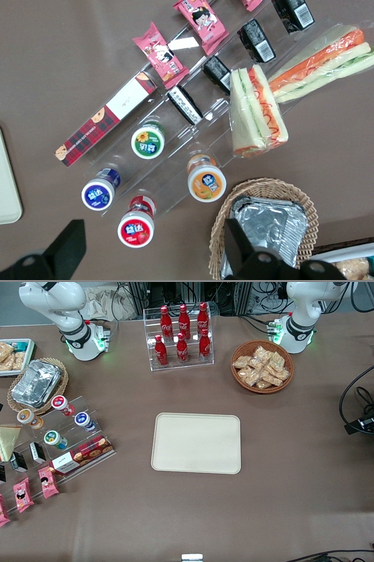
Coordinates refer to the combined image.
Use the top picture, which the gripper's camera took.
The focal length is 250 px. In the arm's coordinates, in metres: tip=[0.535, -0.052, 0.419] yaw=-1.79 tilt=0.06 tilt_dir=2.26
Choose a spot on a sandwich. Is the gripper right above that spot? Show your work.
Sandwich: pixel (322, 57)
Spot straight below the gripper: (176, 128)
Offset right in the image ≈ 0.206 m
Offset up in the image ≈ 0.125 m
Image right, in the arm's axes = (cos(yaw), sin(yaw)) = (cos(-1.79), sin(-1.79)) = (-0.217, -0.976)
Image up, in the arm's axes = (-sin(yaw), cos(yaw)) = (0.976, -0.217)
Move = offset right * image right + offset up * image up = 0.206 * (-0.217, -0.976) + 0.125 * (0.976, -0.217) = (0.077, -0.228) m
Goal = tip + move = (0.535, -0.052) + (0.077, -0.228) = (0.612, -0.280) m
Length of the move = sqrt(0.077^2 + (-0.228)^2) = 0.241 m
Lined up (within 0.02 m)? 0.241 >= 0.02, so no
